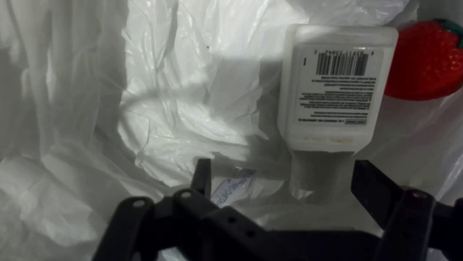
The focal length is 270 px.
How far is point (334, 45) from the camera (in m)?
0.140
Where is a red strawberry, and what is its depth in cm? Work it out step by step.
Pixel: (423, 65)
Edge pixels: (423, 21), (423, 100)
Apparent span = 100 - 21 = 79 px
Real span: about 4.3 cm
Depth = focal length * real span / apparent span = 270 * 4.3 / 79 = 14.7 cm
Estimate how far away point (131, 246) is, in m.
0.085
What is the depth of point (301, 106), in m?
0.153
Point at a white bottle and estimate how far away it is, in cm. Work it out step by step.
Pixel: (332, 94)
Edge pixels: (331, 151), (342, 27)
Apparent span = sqrt((342 - 331)^2 + (151 - 27)^2) = 124 px
Real span: about 7.1 cm
Depth = focal length * real span / apparent span = 270 * 7.1 / 124 = 15.5 cm
